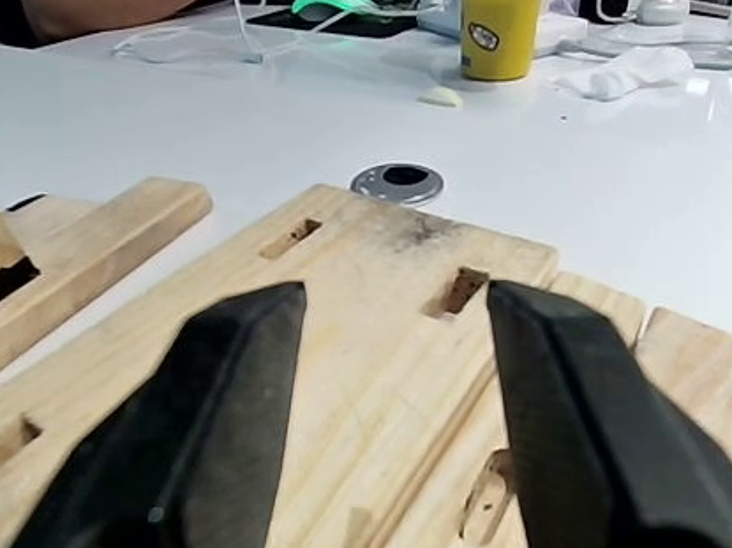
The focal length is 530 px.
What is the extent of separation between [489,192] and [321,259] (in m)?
0.141

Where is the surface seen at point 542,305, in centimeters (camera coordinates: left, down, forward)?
(-2.7, 0.5, 8.2)

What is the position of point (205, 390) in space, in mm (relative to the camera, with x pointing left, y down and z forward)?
(19, 14, 63)

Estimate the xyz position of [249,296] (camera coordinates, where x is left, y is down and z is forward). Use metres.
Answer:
(0.018, 0.004, 0.085)

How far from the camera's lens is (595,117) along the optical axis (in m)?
0.418

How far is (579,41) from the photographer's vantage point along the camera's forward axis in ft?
1.950

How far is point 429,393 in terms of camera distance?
0.167m

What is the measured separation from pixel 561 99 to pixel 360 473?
40.9 centimetres

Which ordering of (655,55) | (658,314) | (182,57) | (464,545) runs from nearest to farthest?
(464,545), (658,314), (655,55), (182,57)

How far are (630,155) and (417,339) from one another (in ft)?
0.846

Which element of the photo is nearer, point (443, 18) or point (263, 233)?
point (263, 233)

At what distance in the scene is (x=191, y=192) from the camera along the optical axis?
300mm

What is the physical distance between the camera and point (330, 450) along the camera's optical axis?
0.500ft

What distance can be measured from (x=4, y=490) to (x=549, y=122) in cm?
40.2

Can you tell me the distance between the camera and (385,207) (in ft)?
0.876

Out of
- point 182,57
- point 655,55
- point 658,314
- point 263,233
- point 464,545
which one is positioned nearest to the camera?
point 464,545

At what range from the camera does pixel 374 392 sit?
16.9 cm

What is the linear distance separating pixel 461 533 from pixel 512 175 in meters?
0.257

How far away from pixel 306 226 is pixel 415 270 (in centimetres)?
6.8

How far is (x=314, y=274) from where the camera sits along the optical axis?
22.3 centimetres

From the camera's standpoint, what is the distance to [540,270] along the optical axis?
0.713 ft

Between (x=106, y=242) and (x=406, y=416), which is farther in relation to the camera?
(x=106, y=242)

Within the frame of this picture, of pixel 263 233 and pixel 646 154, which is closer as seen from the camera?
pixel 263 233
